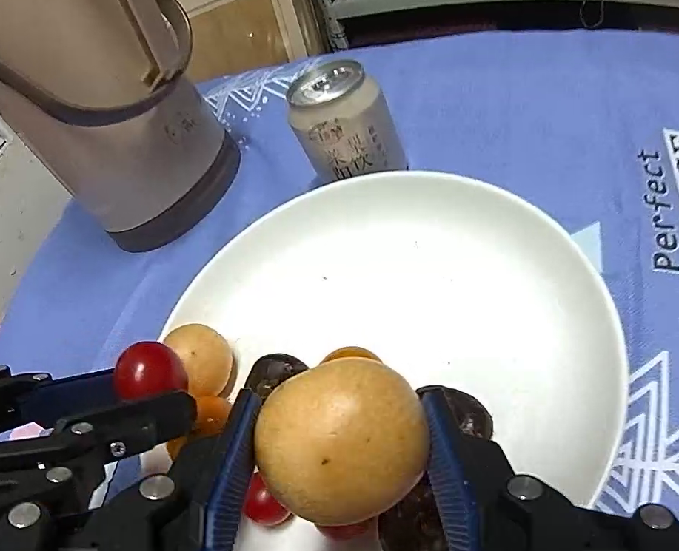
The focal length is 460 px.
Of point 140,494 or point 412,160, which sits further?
point 412,160

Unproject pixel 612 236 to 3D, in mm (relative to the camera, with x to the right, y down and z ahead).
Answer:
(165, -25, 239)

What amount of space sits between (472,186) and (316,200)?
4.01 inches

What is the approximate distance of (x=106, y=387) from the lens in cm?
16.6

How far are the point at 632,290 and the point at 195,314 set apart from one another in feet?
0.873

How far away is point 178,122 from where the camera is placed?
34.6cm

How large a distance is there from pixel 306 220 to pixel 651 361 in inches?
8.91

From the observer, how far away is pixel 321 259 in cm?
29.6

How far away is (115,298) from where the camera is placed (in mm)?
374

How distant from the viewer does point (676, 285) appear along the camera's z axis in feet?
0.677

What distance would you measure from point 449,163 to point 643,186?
0.141m

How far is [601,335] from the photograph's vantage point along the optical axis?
0.183 metres

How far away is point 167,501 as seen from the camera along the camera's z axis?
0.227ft

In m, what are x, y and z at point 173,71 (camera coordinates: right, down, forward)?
(-0.129, -0.161, 0.314)

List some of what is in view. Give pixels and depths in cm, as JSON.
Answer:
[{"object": "tan round fruit", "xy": [343, 443], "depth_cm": 9.5}, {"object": "plate", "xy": [420, 262], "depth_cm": 27.1}]

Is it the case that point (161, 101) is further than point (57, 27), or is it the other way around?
point (161, 101)

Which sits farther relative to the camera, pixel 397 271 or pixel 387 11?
pixel 387 11

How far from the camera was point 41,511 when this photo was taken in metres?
0.059
